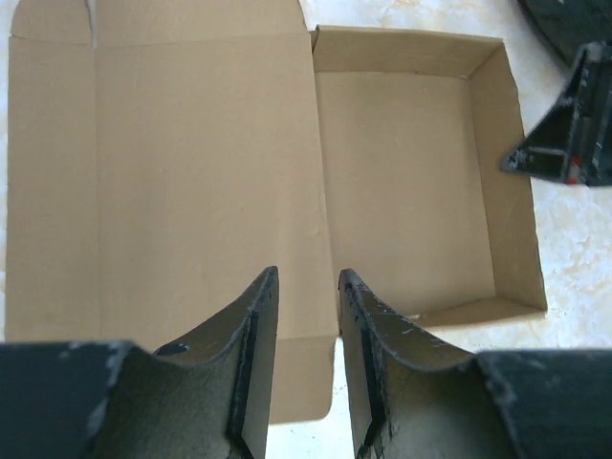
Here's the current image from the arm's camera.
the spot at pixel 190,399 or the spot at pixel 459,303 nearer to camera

spot at pixel 190,399

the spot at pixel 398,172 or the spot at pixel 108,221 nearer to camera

spot at pixel 108,221

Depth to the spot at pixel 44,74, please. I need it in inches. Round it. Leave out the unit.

12

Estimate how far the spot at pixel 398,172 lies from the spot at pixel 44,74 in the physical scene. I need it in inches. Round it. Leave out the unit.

13

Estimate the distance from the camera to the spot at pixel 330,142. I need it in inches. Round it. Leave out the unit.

15

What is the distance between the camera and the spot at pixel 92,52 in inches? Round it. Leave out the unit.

12

